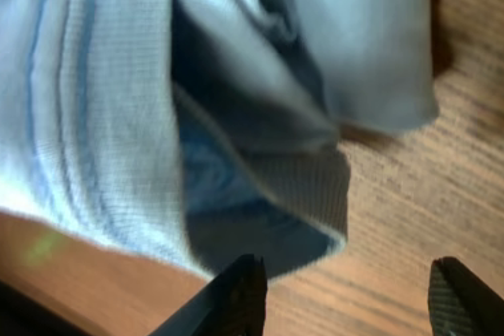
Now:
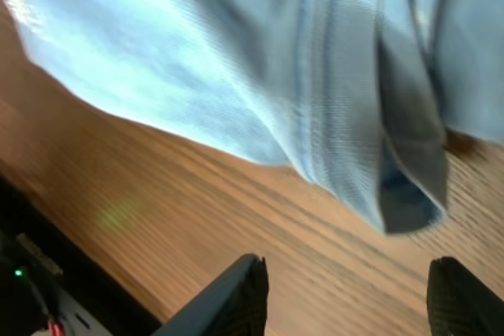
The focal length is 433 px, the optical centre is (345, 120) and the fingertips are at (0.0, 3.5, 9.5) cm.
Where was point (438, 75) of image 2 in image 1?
[302, 48]
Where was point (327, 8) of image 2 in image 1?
out of view
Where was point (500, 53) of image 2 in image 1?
[375, 6]
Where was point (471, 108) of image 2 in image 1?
[354, 90]
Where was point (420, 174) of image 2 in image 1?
[296, 190]
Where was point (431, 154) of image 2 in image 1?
[318, 157]
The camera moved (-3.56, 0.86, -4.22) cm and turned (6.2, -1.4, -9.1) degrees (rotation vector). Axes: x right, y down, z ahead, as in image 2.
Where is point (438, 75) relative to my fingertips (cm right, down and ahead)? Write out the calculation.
Match in image 1: (302, 48)
Lens distortion: small
Without the rotation = (302, 48) rotated by (-6.2, 1.4, 9.1) degrees = (321, 90)
Shift in x = 321 - 438 = -117 px
Pixels from centre = 321 - 345 = -24 px
Depth = (focal length * move right - pixels from centre * move ahead) / shift = (433 * (-3.56) - (-24) * (-4.22)) / (-117) = (-1541.48 - 101.28) / (-117) = -1642.76 / (-117) = 14.0 cm
Right of the camera = (x - centre x) * depth / focal length = (438 - 345) * 14.0 / 433 = 3.0 cm
Down from the camera = (y - centre y) * depth / focal length = (75 - 120) * 14.0 / 433 = -1.5 cm
From the fingertips = (right, down, depth) - fingertips = (3.0, -1.5, 14.0) - (0.0, 3.5, 9.5) = (3.0, -5.0, 4.5) cm
Is that point where the fingertips would close? no
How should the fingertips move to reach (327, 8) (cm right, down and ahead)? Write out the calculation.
Match in image 1: out of view, so can't triangulate
Depth: about 12.2 cm
Right of the camera = (x - centre x) * depth / focal length = (327 - 345) * 12.2 / 433 = -0.5 cm
Down from the camera = (y - centre y) * depth / focal length = (8 - 120) * 12.2 / 433 = -3.2 cm
From the fingertips = (right, down, depth) - fingertips = (-0.5, -3.2, 12.2) - (0.0, 3.5, 9.5) = (-0.5, -6.7, 2.7) cm
Is that point where the fingertips would close? no
